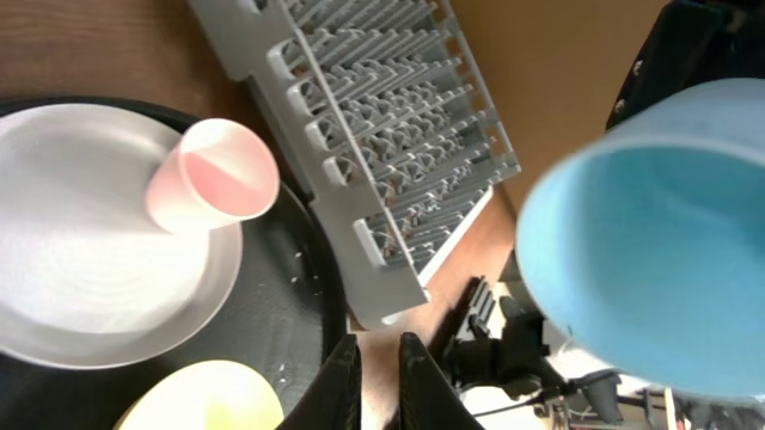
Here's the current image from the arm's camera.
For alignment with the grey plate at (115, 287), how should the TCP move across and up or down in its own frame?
In gripper coordinates, pointing the fingers straight at the grey plate at (115, 287) calls for a shift of 19.3 centimeters left and 9.6 centimeters down.
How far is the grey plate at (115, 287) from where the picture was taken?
From the lens, the grey plate is about 27.7 centimeters away.
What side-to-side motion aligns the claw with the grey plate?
The left/right gap between the gripper fingers and the grey plate measures 19.3 centimeters left.
